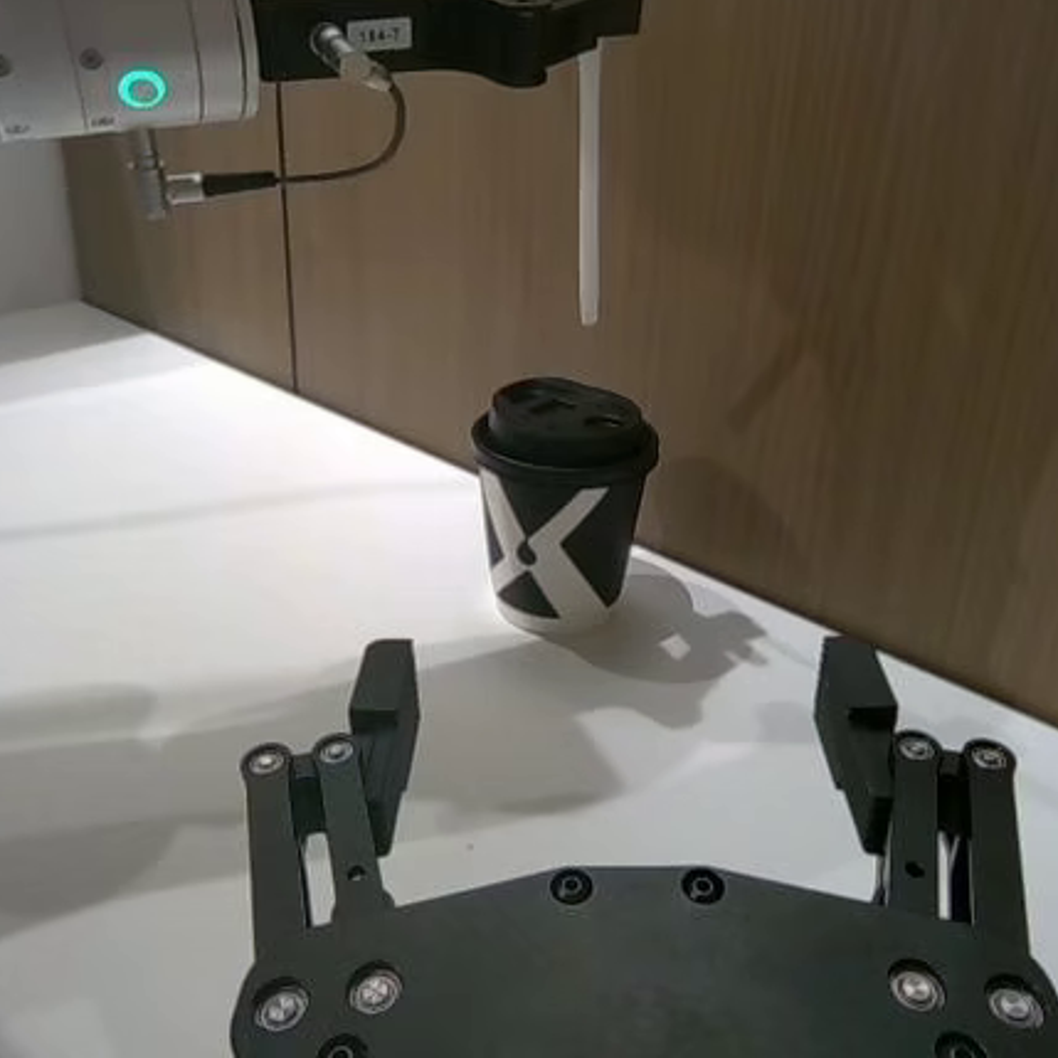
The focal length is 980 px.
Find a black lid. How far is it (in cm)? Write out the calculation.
Position in the image: (548, 422)
Edge pixels: (479, 422), (647, 422)
Apparent size = 647 − 479 = 168 px
Actual size ≈ 7.9 cm
Distance = focal length × actual size / apparent size = 980 × 7.9 / 168 = 46.1 cm
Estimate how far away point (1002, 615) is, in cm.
43.4
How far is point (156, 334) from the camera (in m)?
0.89
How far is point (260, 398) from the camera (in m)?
0.76
